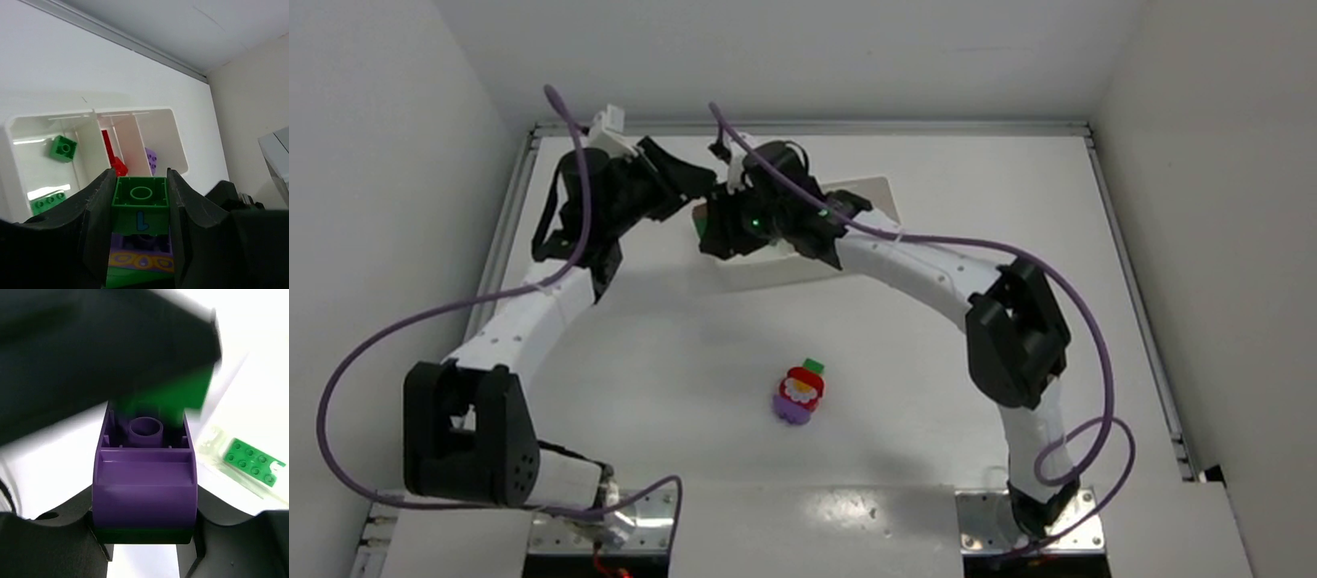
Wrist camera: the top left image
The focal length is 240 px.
Question: So how far away from us is the small green plastic toy brick seen at [140, 195] in this picture?
Answer: 13.8 cm

Question: closest to cam between the point at [203, 99] and the point at [134, 101]?
Answer: the point at [134, 101]

Question: Are the camera and the point at [130, 129] separated by more than 30 cm? (yes/no)
Answer: yes

Question: Camera-to-point at [114, 238] range?
Answer: 13.3 cm

Question: From the camera's viewpoint, is the point at [119, 13] closer in than the point at [14, 111]? (yes/no)
Answer: no

Question: how far is it the point at [203, 99] to the small green plastic toy brick seen at [140, 195]
Answer: 72.9 cm

Question: Estimate the real-world distance between the point at [114, 238] and the point at [134, 101].
Answer: 43.5 cm

